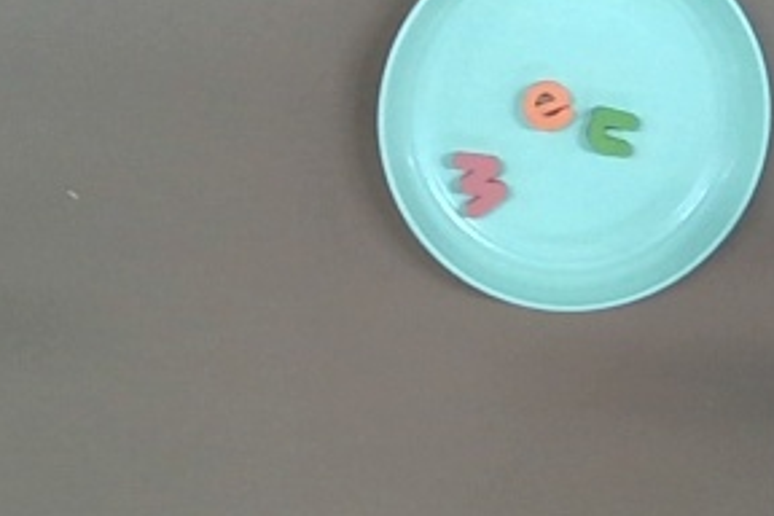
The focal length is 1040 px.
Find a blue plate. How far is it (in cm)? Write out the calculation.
Location: (616, 208)
Opposite edges: (380, 116), (769, 116)
Span in the image = 769 − 380 = 389 px
Real span ≈ 19.8 cm
Distance = focal length × real span ÷ span in the image = 1040 × 19.8 ÷ 389 = 52.9 cm
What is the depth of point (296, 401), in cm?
58.3
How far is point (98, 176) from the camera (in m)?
0.545
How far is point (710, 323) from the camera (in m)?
0.582
